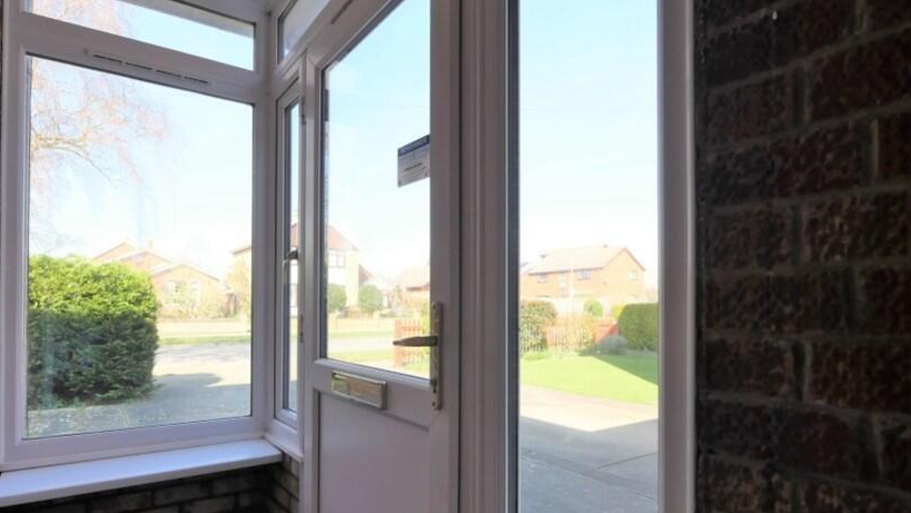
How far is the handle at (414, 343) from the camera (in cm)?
105.2
